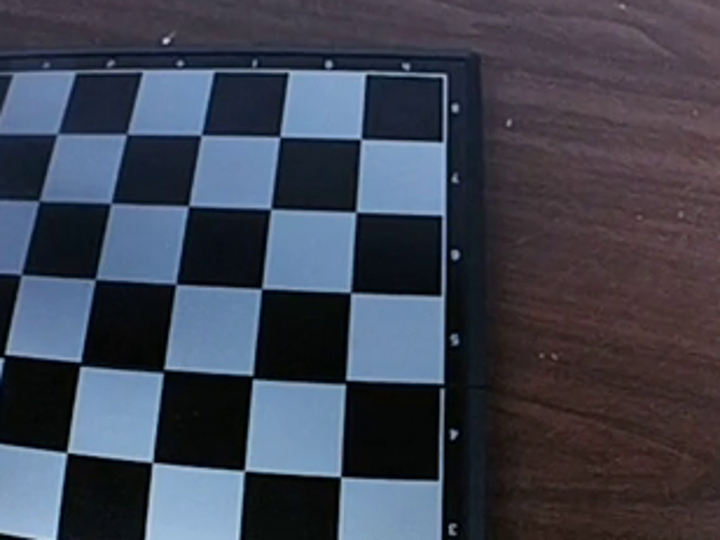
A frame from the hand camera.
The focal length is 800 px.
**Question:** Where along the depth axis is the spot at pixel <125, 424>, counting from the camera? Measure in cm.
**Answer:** Around 26.2 cm

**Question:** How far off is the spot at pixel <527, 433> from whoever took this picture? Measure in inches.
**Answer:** Around 10.7 in

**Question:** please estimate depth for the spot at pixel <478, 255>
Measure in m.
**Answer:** Around 0.283 m

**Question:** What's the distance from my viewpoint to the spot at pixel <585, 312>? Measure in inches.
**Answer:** Around 11.4 in

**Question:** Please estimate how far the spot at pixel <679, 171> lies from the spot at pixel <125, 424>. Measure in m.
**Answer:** Around 0.238 m

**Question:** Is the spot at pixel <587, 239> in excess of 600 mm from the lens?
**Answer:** No

